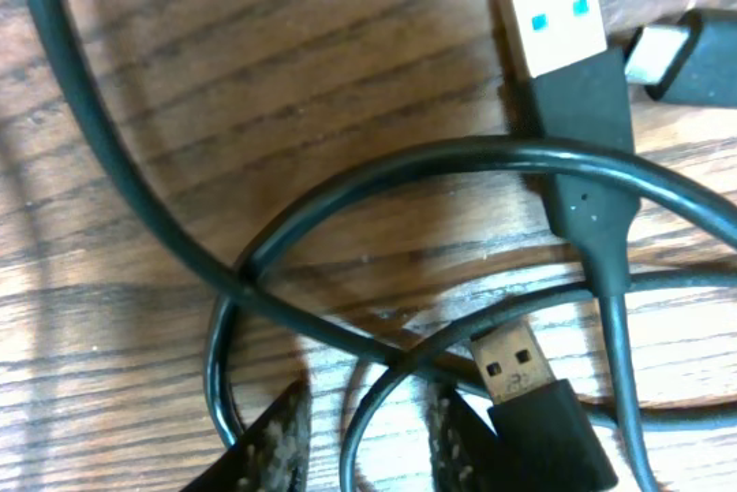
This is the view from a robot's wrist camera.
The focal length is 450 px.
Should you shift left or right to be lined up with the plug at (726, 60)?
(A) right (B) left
A

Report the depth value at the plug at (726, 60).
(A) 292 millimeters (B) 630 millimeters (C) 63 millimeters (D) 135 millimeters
C

